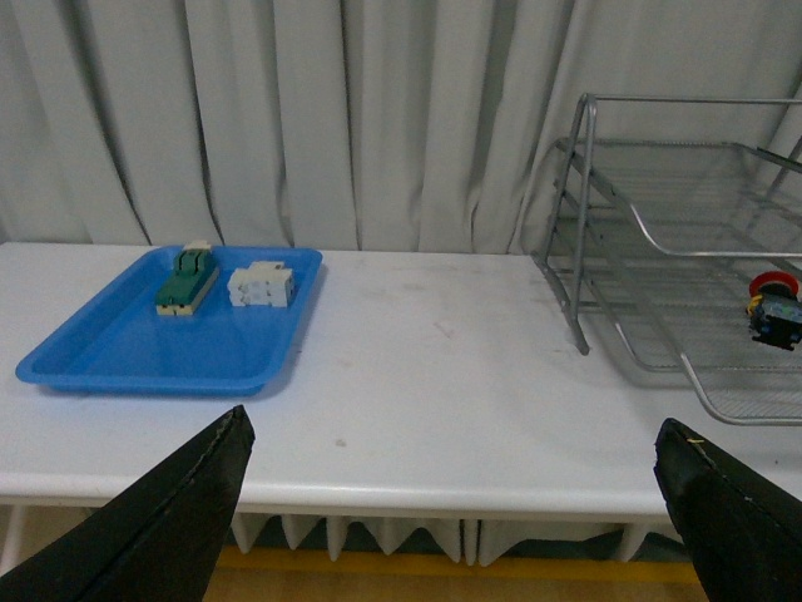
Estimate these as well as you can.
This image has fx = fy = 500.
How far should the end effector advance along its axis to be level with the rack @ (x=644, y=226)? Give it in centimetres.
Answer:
About 34.2 cm, forward only.
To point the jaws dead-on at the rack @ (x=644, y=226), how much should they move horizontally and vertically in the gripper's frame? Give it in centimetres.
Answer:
Shift 20.9 cm right and 8.9 cm down.
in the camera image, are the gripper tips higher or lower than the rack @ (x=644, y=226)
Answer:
The gripper tips are lower in the camera image.
